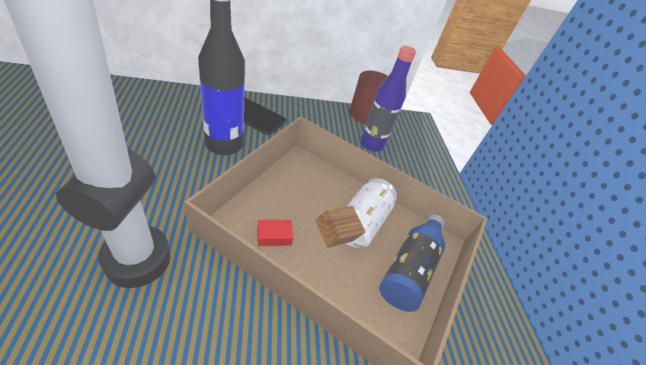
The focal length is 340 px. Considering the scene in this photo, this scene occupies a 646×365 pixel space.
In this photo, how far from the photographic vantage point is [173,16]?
89.8 cm

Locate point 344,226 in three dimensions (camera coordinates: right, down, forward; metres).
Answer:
(0.032, 0.064, 0.497)

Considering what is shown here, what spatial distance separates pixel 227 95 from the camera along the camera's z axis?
0.584 meters

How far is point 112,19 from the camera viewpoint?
0.893 metres

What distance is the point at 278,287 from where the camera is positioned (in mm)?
486

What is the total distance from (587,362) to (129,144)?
0.996 metres

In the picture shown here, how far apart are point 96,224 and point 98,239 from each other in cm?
16.8

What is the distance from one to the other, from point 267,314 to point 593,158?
0.707m

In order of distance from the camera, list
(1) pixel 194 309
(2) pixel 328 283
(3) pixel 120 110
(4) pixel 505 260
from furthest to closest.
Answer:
1. (4) pixel 505 260
2. (3) pixel 120 110
3. (2) pixel 328 283
4. (1) pixel 194 309

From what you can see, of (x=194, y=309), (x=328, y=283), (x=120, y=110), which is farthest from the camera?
(x=120, y=110)

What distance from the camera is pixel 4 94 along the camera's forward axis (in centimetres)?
68.2

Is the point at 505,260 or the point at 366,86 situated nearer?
the point at 366,86

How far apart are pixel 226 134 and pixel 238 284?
287mm

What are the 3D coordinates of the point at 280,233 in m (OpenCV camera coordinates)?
(-0.069, 0.083, 0.551)

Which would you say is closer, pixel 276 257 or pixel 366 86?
pixel 276 257

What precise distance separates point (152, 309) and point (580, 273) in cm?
80.2

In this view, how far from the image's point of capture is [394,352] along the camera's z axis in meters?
0.413

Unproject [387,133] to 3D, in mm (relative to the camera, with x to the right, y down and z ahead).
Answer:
(141, -108, 746)

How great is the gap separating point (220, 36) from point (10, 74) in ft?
1.796

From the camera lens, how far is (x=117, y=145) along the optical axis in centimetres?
32.8

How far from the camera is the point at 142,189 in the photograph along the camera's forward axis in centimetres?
38.8

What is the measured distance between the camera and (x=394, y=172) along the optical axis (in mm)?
637
